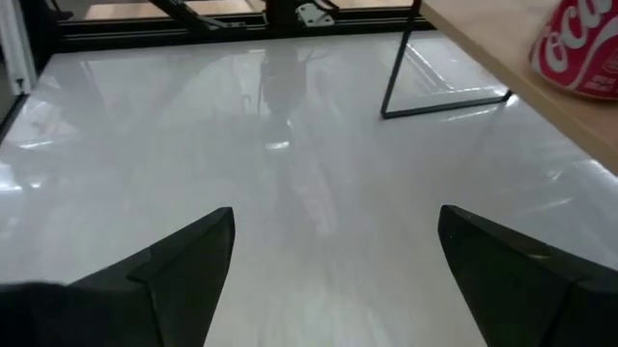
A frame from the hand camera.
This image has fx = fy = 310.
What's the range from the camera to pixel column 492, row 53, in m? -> about 0.231 m
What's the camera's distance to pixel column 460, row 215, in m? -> about 0.095 m
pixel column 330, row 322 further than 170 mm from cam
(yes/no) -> yes
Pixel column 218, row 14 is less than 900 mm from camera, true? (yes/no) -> yes
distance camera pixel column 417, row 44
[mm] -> about 560 mm
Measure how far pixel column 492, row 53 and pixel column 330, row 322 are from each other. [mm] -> about 238 mm
